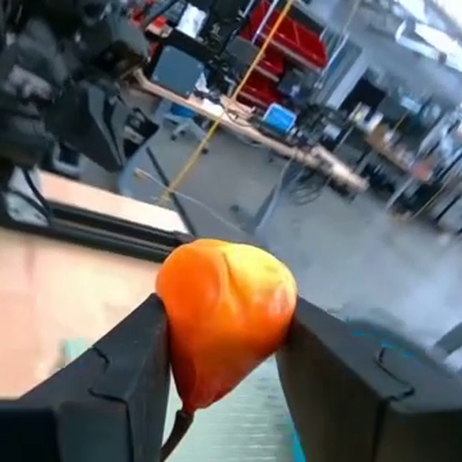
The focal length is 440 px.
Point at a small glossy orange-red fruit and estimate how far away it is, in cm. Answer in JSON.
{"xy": [226, 293], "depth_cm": 9.2}
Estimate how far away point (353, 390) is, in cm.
6.5
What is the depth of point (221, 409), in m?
0.530
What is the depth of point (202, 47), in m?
2.145
